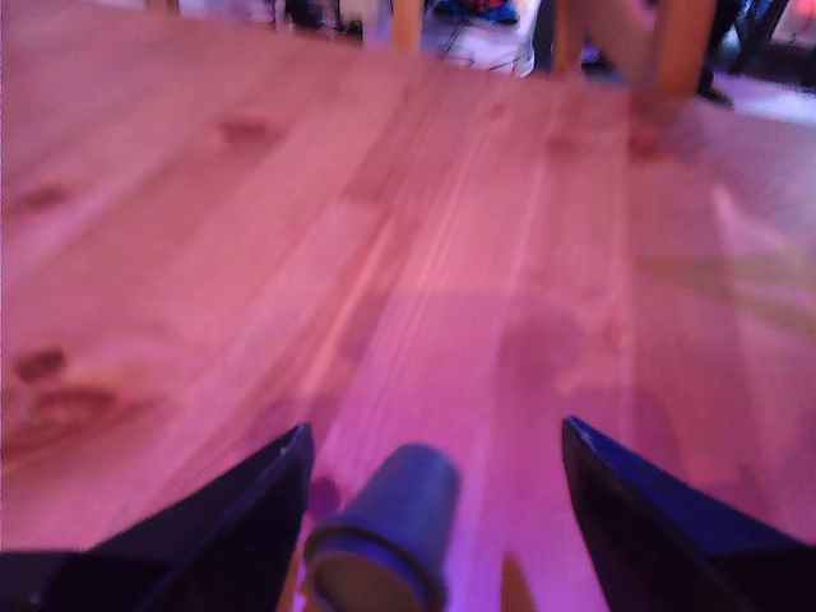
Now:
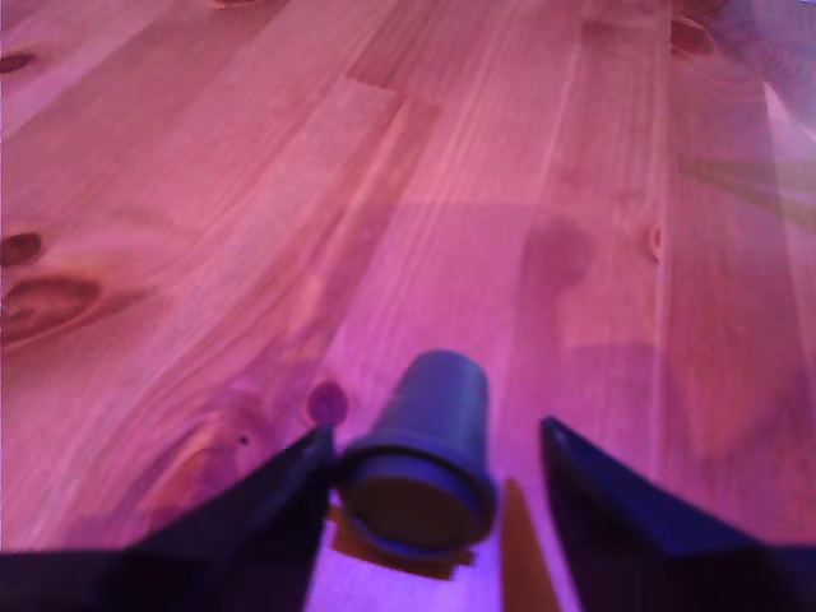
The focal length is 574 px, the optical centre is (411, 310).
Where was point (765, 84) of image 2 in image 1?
[715, 187]
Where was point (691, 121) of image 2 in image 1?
[647, 224]
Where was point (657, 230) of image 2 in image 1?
[619, 324]
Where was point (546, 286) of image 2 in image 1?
[521, 379]
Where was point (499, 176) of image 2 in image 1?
[475, 280]
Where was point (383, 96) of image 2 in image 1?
[371, 214]
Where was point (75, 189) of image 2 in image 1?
[96, 308]
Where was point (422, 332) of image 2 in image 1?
[408, 426]
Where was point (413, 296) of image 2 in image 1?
[400, 393]
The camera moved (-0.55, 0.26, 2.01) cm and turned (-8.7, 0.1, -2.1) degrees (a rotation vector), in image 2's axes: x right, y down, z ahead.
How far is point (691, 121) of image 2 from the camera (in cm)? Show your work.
In image 1: (647, 224)
Lens distortion: small
Corrected for the turn = (647, 224) rotated by (8.7, -0.1, 2.1) degrees = (659, 141)
Shift in x = 659 - 691 = -32 px
Pixels from centre = 659 - 411 = 248 px
Depth = (focal length × move right - pixels from centre × move ahead) / shift = (574 × (-0.55) - 248 × 2.01) / (-32) = (-315.7 - 498.48) / (-32) = -814.18 / (-32) = 25.4 cm
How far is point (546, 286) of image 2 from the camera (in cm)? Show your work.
In image 1: (521, 379)
Lens distortion: small
Corrected for the turn = (521, 379) rotated by (8.7, -0.1, 2.1) degrees = (518, 295)
Shift in x = 518 - 546 = -28 px
Pixels from centre = 518 - 411 = 107 px
Depth = (focal length × move right - pixels from centre × move ahead) / shift = (574 × (-0.55) - 107 × 2.01) / (-28) = (-315.7 - 215.07) / (-28) = -530.77 / (-28) = 19.0 cm
